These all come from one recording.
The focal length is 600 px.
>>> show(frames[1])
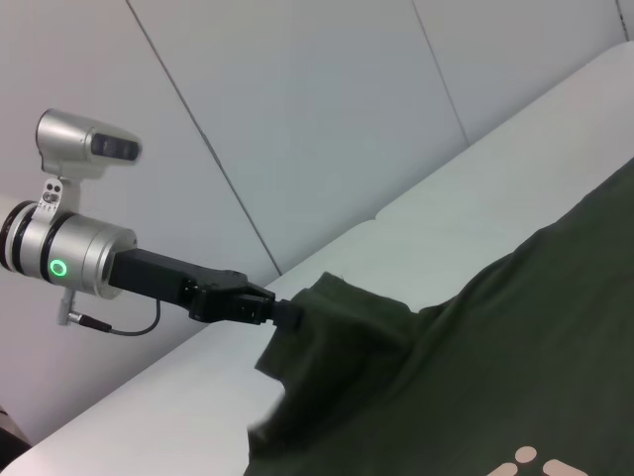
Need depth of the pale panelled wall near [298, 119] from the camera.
84.0 cm
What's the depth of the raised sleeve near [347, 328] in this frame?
48.7 cm
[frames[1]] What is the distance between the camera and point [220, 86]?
78.3 cm
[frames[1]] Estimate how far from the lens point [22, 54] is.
68.2 cm
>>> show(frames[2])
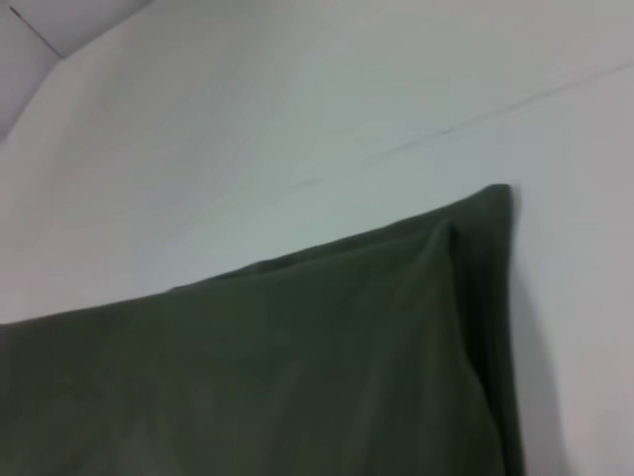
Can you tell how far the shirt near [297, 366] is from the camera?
33.3 cm
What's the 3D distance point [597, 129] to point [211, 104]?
41.5 cm
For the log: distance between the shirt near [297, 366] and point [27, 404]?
26.1 cm
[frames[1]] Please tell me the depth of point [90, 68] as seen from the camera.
71.3 cm
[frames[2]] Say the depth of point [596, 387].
24.1 cm
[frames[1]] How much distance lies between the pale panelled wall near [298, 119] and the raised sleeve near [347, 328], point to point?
43.0 cm
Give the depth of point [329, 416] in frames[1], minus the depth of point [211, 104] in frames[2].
-14.0 cm
